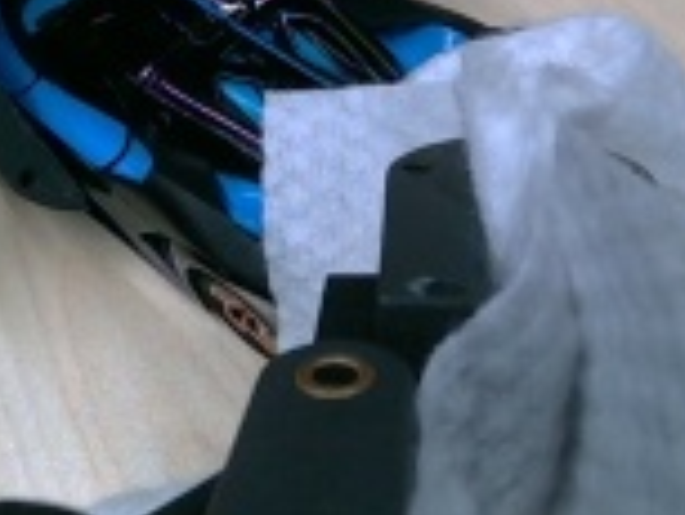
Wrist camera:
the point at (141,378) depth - 7in
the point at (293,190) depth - 5in
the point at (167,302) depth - 7in
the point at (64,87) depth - 7in
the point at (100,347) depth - 7in
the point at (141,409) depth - 7in
